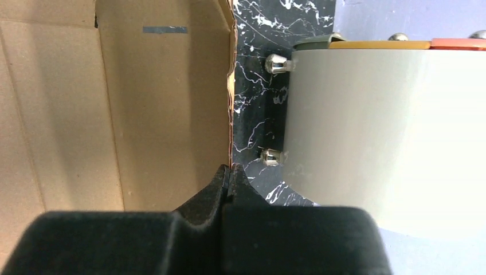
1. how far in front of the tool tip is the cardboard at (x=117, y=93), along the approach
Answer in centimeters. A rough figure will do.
The cardboard at (x=117, y=93): 6 cm.
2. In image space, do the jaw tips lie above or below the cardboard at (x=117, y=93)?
In the camera image, the jaw tips are below the cardboard at (x=117, y=93).
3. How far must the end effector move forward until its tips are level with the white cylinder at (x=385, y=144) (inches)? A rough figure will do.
Around 2 in to go.
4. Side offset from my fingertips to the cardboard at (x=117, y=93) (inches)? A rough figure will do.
Maybe 3 in left.
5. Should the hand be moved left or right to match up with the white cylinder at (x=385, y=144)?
The white cylinder at (x=385, y=144)? right.
